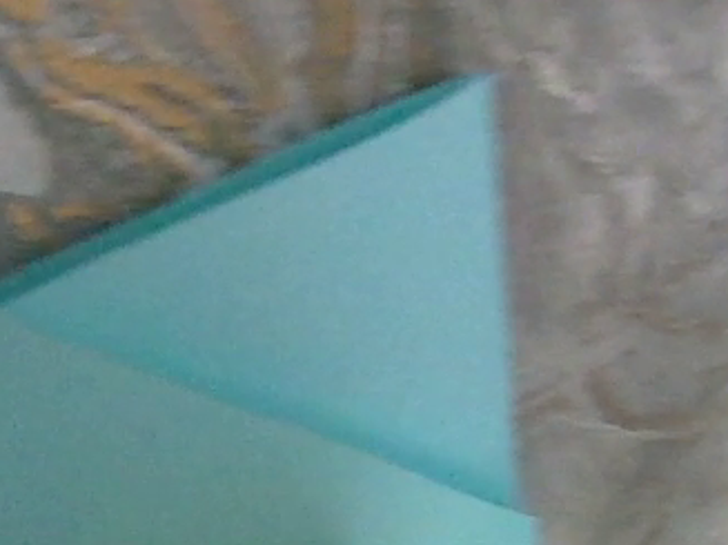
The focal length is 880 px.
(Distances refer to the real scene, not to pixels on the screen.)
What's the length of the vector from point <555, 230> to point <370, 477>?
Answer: 4.5cm
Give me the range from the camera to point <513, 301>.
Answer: 11.5cm
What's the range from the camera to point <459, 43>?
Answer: 9.7cm
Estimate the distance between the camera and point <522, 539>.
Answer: 12.0cm
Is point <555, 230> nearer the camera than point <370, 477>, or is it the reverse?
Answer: Point <370, 477>
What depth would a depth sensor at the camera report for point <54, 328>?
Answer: 6.5cm
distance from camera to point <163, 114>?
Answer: 7.3cm
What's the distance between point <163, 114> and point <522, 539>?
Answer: 7.9cm
